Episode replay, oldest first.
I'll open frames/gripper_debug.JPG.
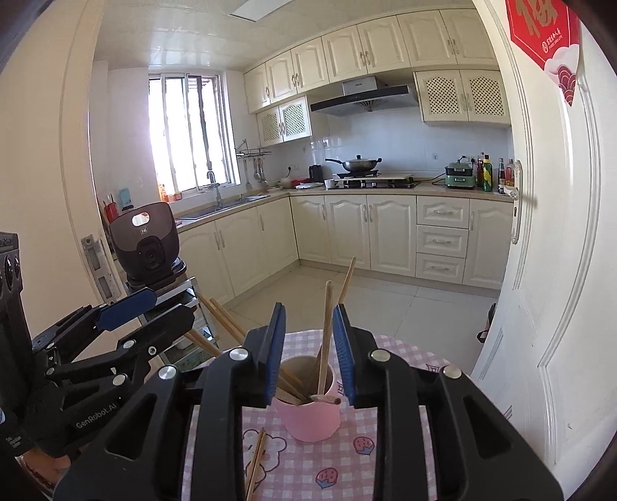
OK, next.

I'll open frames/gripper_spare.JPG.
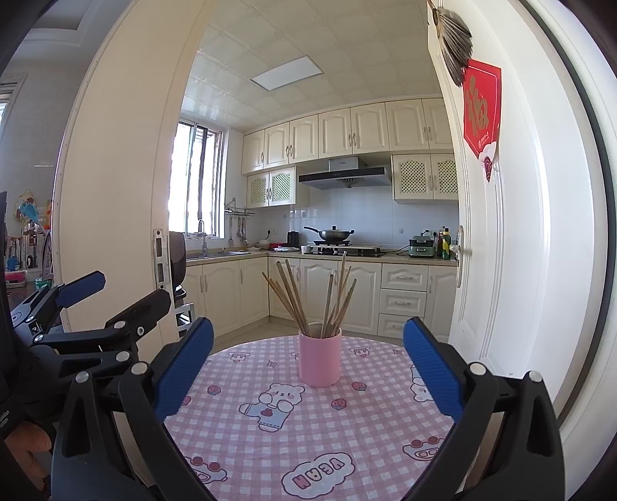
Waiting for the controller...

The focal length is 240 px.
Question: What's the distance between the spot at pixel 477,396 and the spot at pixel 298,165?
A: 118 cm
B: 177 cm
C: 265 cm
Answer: C

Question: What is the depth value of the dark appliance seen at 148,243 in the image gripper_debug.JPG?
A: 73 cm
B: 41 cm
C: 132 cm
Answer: A

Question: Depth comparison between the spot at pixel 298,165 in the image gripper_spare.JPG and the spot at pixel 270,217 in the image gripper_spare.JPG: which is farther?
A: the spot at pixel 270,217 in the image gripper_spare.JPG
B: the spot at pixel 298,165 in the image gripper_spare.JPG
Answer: A

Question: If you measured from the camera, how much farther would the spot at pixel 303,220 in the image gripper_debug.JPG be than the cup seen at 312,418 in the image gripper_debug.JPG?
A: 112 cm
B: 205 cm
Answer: B

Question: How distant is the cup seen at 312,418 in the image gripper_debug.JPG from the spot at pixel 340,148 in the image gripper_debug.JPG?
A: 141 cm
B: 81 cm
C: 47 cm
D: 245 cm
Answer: D

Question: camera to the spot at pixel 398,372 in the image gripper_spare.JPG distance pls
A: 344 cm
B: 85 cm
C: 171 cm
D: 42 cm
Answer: D

